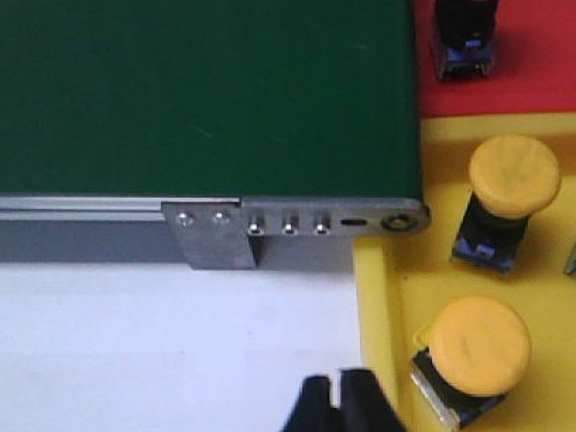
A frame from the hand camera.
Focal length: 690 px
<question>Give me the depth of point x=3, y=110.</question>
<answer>321 millimetres</answer>
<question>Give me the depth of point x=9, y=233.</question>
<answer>374 millimetres</answer>
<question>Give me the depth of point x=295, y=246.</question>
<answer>360 millimetres</answer>
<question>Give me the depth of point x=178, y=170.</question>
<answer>302 millimetres</answer>
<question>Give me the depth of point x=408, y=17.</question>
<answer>334 millimetres</answer>
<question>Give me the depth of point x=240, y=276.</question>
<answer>355 millimetres</answer>
